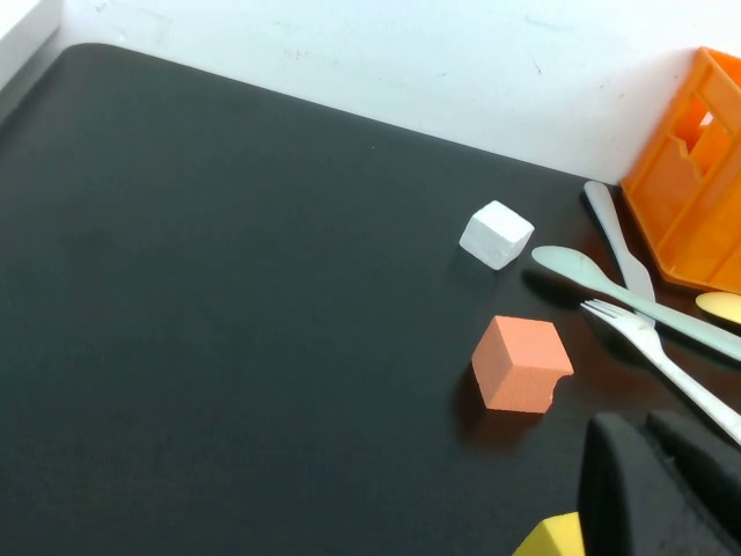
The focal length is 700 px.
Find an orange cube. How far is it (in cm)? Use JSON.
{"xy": [521, 359], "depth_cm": 36.1}
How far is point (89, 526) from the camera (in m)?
0.273
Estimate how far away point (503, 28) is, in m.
0.559
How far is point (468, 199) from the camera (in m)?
0.550
